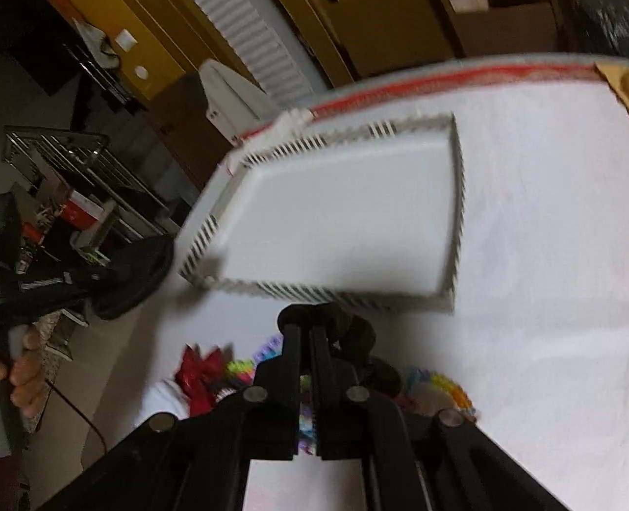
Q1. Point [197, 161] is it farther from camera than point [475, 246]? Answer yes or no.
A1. yes

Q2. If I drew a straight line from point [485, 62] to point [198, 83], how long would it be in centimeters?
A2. 92.1

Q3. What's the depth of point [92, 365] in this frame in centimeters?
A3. 191.4

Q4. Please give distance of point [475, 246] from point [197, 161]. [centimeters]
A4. 118.1

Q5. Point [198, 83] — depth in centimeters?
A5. 89.2

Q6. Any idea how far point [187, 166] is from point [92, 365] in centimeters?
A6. 202.5

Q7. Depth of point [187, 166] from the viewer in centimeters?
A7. 115.7

